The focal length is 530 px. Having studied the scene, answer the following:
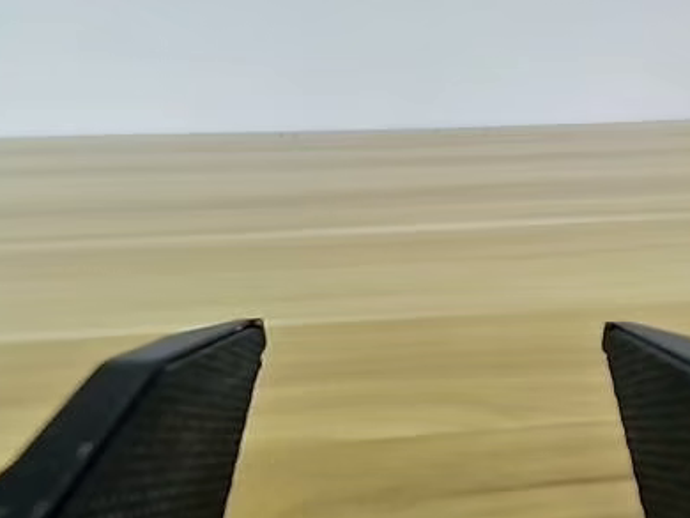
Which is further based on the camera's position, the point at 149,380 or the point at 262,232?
the point at 262,232

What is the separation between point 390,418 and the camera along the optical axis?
0.182 meters

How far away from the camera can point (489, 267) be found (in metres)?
0.283

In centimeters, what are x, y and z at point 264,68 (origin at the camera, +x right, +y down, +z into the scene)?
(-7.8, -19.0, 55.6)

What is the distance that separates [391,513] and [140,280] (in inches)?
7.99

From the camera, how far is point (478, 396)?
18.9 cm

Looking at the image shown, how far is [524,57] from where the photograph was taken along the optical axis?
1.772 feet

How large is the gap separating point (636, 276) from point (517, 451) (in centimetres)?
15.3

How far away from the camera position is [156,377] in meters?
0.072

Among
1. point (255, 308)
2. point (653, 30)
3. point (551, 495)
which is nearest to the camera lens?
point (551, 495)

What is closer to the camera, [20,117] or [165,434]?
[165,434]

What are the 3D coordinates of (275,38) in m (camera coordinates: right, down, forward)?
(-0.066, -0.216, 0.544)

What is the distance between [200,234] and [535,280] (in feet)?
0.664

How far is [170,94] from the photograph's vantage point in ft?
1.871

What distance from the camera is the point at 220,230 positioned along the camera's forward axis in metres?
0.348

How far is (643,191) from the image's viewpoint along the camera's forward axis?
1.209ft

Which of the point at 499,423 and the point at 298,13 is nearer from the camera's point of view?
the point at 499,423

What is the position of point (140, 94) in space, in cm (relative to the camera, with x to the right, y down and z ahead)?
(-19.9, -16.3, 57.1)

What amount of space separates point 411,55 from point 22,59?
14.56 inches

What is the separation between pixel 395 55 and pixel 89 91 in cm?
30.2

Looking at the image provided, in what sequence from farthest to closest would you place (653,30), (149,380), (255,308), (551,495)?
(653,30) → (255,308) → (551,495) → (149,380)

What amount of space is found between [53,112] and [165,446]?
593 millimetres

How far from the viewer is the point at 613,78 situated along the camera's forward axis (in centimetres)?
54.4
